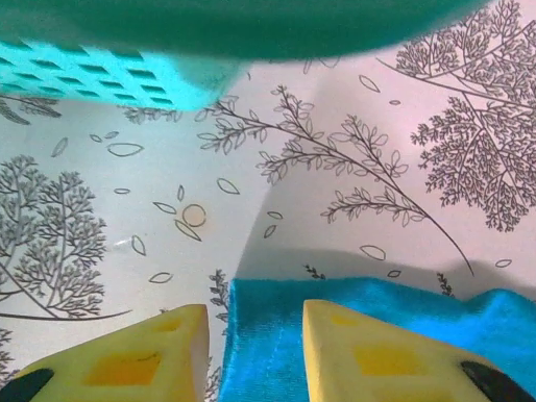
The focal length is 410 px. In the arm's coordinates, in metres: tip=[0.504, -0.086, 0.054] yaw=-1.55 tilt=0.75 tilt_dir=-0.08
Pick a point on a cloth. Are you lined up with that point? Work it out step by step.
Cloth: at (531, 341)
Spot straight below the gripper: (249, 318)
Gap right in the picture ≈ 0.083 m
Gap up in the picture ≈ -0.008 m
Picture right, in the arm's axes = (cos(yaw), sin(yaw)) = (cos(-1.55), sin(-1.55)) = (0.021, -1.000)
Picture up, in the arm's axes = (-sin(yaw), cos(yaw)) = (1.000, 0.021)
Move = gap right · picture right + gap up · picture up = 0.083 · (0.021, -1.000) + (-0.008) · (1.000, 0.021) = (-0.006, -0.083) m
Goal = tip + move = (0.504, -0.086) + (-0.006, -0.083) = (0.498, -0.169) m
Length of the move = √((-0.006)² + (-0.083)²) = 0.083 m
Lined up (within 0.02 m)? 0.083 ≥ 0.02, so no
